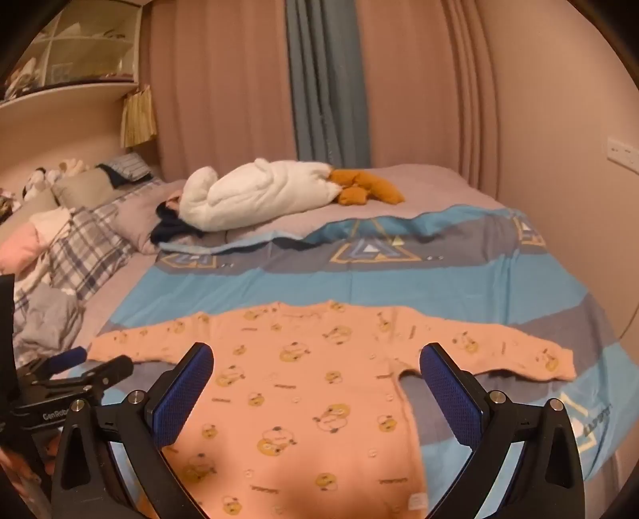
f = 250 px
> How far away does the surface at (372, 393) sit from the point where this was shot?
12.4 inches.
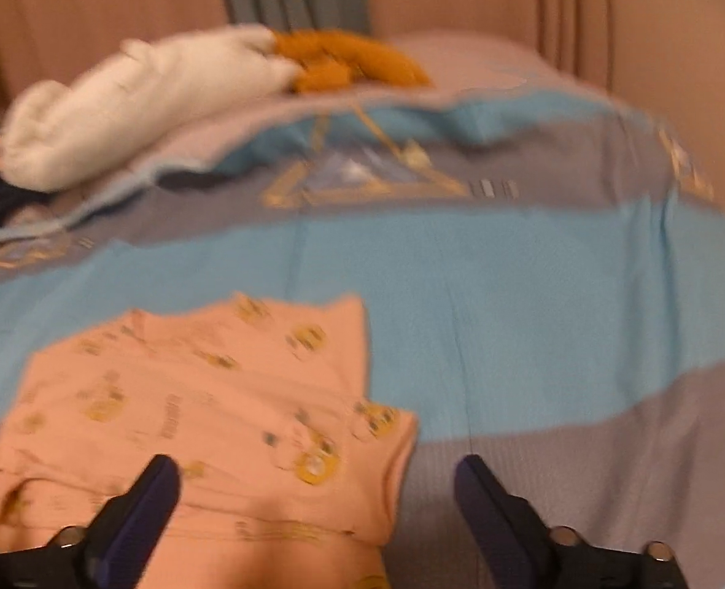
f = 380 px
> How far away does the surface at (563, 310) sit from the point where this was shot?
10.8 inches.
